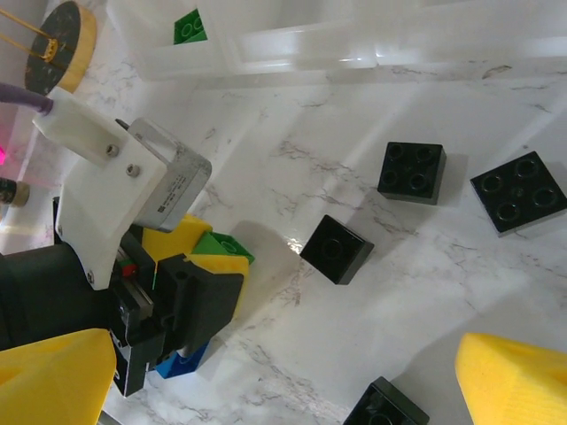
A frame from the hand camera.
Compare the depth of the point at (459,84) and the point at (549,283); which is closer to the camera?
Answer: The point at (549,283)
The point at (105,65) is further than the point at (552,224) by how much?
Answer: Roughly 271 millimeters
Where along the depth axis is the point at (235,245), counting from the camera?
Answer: Roughly 273 millimeters
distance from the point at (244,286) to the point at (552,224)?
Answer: Roughly 185 millimeters
